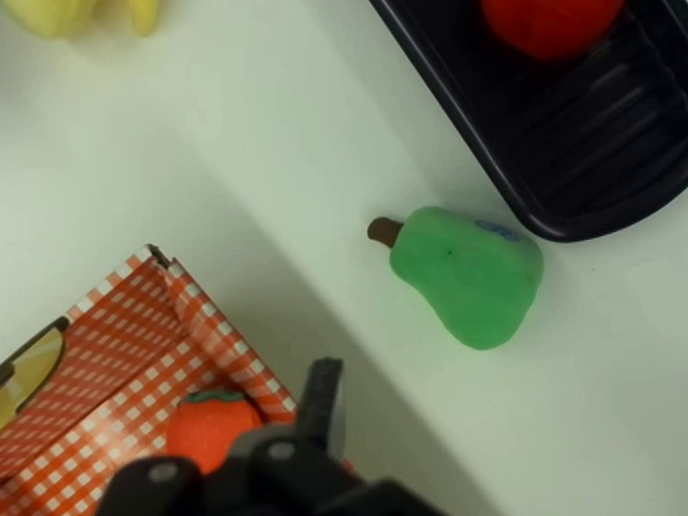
Question: red tomato visible?
Answer: Yes

Question: Range to the green pear? Tell me briefly.
Answer: Close to 343mm.

Question: Give a pixel on the black grill pan, and its distance along the optical axis in millimetres.
Answer: (584, 147), 403mm

